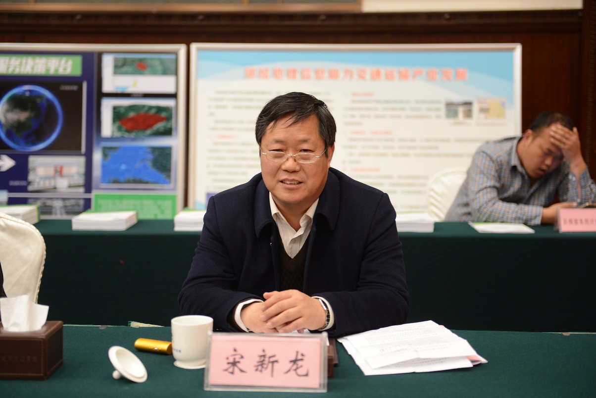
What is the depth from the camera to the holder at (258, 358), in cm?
167.1
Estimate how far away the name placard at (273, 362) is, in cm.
167.1
